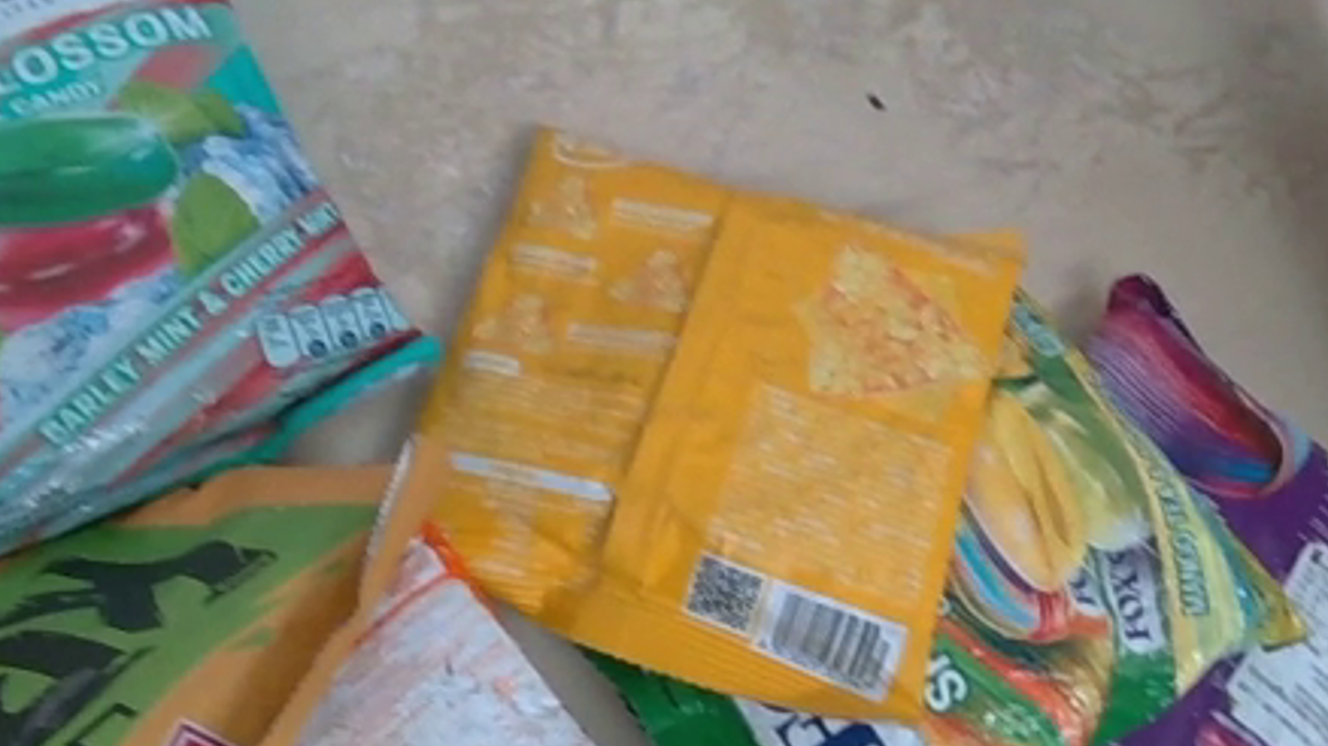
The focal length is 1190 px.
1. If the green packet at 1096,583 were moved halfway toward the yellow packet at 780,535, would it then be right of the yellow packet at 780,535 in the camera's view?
yes
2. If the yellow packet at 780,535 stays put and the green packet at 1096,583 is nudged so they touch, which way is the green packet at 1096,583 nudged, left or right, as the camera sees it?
left
